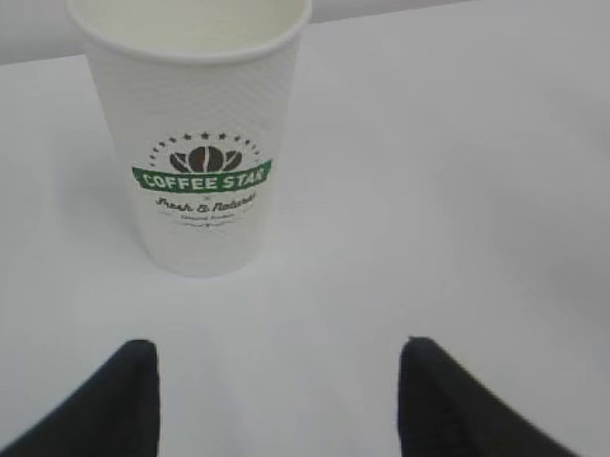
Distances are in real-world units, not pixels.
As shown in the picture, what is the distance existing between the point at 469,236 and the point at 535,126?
0.116m

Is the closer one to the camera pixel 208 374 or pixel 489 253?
pixel 208 374

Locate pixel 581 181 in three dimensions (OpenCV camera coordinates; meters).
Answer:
(0.149, -0.026, 0.351)

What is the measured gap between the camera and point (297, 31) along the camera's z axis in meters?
0.206

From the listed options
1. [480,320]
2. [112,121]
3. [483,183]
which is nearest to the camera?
[112,121]

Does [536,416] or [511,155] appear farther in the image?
[511,155]

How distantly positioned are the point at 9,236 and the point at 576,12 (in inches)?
18.02

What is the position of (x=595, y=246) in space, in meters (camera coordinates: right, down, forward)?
(0.139, 0.008, 0.313)

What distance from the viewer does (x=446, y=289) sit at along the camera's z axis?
28.5 centimetres

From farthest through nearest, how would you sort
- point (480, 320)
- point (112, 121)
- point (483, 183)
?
point (483, 183), point (480, 320), point (112, 121)

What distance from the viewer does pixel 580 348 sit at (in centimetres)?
26.7

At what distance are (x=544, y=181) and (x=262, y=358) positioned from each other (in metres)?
0.192

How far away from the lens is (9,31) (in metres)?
0.406

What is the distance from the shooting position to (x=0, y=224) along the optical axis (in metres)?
0.294

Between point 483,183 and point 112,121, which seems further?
point 483,183

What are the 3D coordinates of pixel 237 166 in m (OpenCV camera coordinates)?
(-0.025, -0.023, 0.231)

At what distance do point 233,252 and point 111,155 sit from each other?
0.369 feet

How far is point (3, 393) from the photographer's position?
0.229 meters

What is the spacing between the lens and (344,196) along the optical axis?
329 millimetres

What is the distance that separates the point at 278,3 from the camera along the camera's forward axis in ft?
0.787

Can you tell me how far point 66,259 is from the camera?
281 mm

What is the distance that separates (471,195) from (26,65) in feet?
0.955

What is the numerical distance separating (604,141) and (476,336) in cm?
18.1
